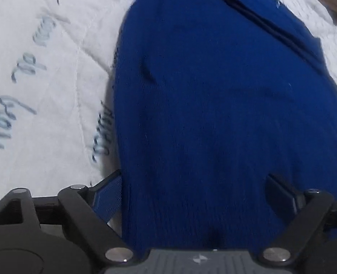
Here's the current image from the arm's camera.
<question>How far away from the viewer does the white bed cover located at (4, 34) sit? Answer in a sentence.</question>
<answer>Along the camera's viewing axis, the white bed cover located at (4, 34) is 0.151 m out.</answer>
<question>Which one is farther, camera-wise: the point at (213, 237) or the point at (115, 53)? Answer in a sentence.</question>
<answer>Comparing the point at (213, 237) with the point at (115, 53), the object at greater depth is the point at (115, 53).</answer>
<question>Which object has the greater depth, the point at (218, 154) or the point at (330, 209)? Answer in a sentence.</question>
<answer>Between the point at (218, 154) and the point at (330, 209), the greater distance from the camera belongs to the point at (218, 154).</answer>
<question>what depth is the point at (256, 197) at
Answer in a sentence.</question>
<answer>The picture puts the point at (256, 197) at a depth of 0.211 m.</answer>
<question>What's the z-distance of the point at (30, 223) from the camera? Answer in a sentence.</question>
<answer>Measured from the camera, the point at (30, 223) is 0.076 m away.</answer>
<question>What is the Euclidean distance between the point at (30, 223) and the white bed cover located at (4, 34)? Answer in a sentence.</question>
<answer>As the crow flies, the point at (30, 223) to the white bed cover located at (4, 34) is 0.140 m.</answer>
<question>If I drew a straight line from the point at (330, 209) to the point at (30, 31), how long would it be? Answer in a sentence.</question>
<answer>The point at (30, 31) lies at a distance from the point at (330, 209) of about 0.206 m.</answer>
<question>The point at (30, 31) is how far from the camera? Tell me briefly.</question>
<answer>The point at (30, 31) is at a depth of 0.165 m.</answer>
